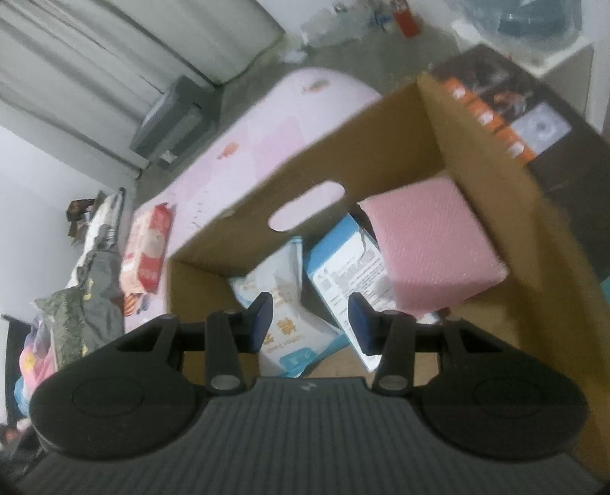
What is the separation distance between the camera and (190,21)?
1479mm

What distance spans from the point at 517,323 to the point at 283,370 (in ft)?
0.71

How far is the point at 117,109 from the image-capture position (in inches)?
77.00

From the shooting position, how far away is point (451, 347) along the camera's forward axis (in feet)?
0.22

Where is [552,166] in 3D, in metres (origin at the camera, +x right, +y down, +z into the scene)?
(0.281, -0.079, 0.236)

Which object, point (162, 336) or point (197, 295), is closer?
point (162, 336)

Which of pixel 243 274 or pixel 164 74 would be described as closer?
pixel 243 274

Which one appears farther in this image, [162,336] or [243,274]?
[243,274]

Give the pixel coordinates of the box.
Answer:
(491, 178)

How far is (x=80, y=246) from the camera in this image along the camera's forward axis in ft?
7.92

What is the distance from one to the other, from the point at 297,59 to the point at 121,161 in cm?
215.9

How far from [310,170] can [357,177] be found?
0.04 m

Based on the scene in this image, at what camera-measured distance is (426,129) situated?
0.21m

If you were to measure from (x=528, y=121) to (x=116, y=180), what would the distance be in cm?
321.2

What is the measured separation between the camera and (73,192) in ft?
7.35

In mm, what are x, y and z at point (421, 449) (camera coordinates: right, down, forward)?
(20, 39, 38)

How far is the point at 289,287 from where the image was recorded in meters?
0.27

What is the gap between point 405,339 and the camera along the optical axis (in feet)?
0.25
